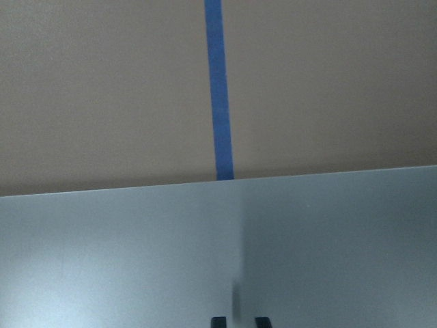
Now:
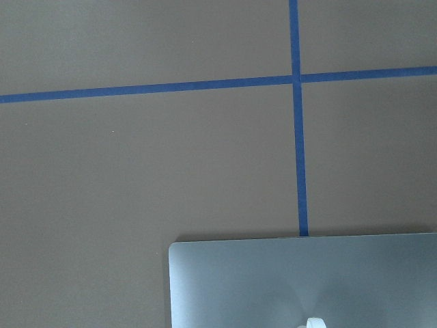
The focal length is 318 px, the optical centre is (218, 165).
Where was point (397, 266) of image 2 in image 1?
[413, 235]
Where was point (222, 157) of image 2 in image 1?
[69, 33]
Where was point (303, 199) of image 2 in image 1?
[225, 110]
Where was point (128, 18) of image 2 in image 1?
out of view
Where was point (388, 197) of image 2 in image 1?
[388, 100]
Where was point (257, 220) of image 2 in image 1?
[136, 153]
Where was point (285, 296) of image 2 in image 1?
[189, 305]
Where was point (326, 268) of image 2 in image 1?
[269, 243]
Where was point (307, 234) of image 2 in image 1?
[232, 176]
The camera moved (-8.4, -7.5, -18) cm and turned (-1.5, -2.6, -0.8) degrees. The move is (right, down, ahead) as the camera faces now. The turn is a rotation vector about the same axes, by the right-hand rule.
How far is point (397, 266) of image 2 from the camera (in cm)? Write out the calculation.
Same point in image 1: (413, 235)
Lens distortion: small
Without the rotation = (413, 235) rotated by (1.5, 2.6, 0.8) degrees = (431, 231)
Parallax in y = 231 - 266 = -35 px
Pixels from centre = 231 - 165 = 66 px
Depth = (focal length × move down - pixels from centre × move ahead) / parallax = (318 × (-7.5) - 66 × (-18)) / (-35) = (-2385 - (-1188)) / (-35) = -1197 / (-35) = 34.2 cm
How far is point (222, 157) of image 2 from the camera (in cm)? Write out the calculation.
Same point in image 1: (69, 33)
Lens distortion: small
Without the rotation = (69, 33) rotated by (1.5, 2.6, 0.8) degrees = (87, 24)
Parallax in x = 87 - 222 = -135 px
Pixels from centre = 87 - 218 = -131 px
Depth = (focal length × move right - pixels from centre × move ahead) / parallax = (318 × (-8.4) - (-131) × (-18)) / (-135) = (-2671.2 - 2358) / (-135) = -5029.2 / (-135) = 37.3 cm
